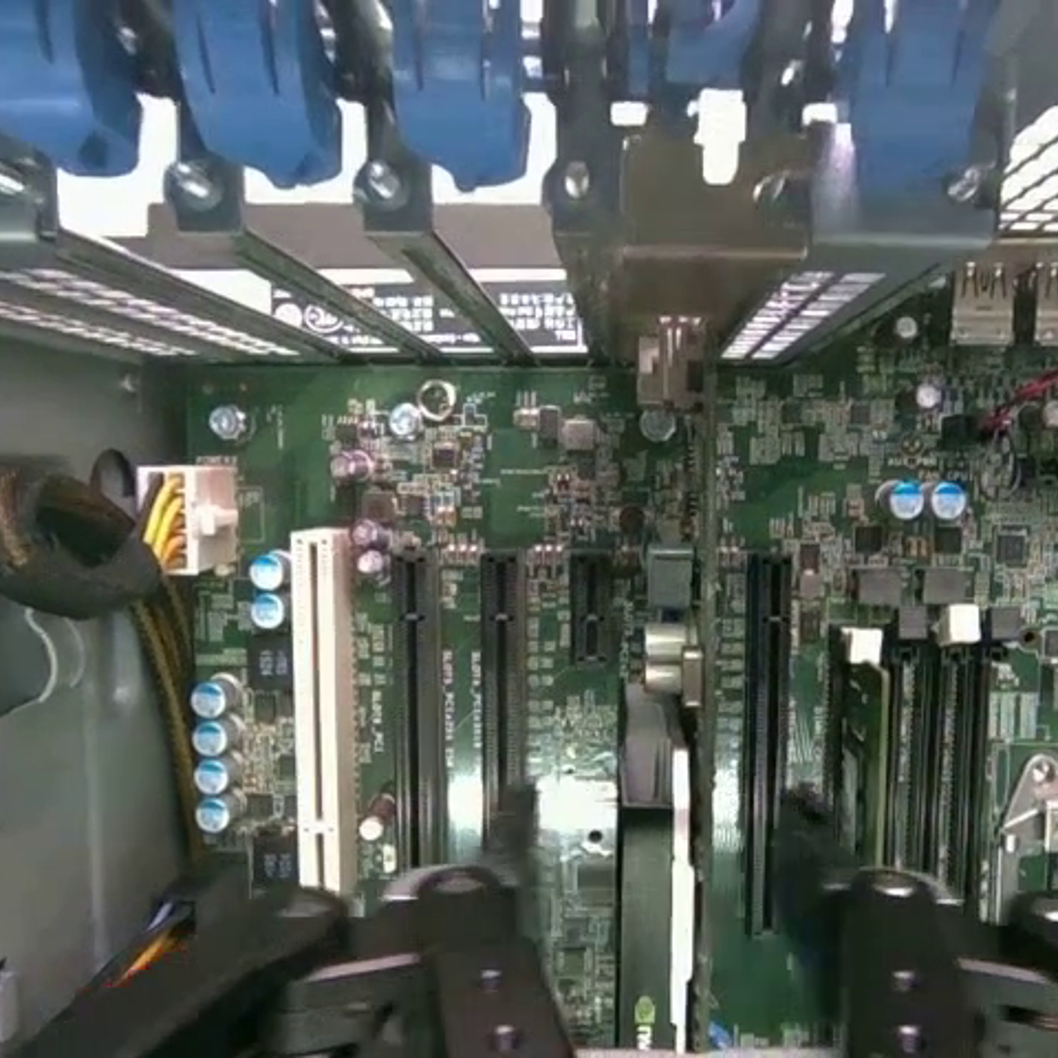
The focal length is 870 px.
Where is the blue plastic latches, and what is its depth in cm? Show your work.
Pixel: (448, 76)
Opposite edges: (393, 96), (521, 93)
Apparent size = √((521 - 393)² + (96 - 93)²) = 128 px
True size ≈ 1.2 cm
Distance from the camera = focal length · true size / apparent size = 870 · 1.2 / 128 = 8.2 cm
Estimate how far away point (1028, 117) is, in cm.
10.9
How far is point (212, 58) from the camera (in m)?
0.08
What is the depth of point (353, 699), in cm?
20.4
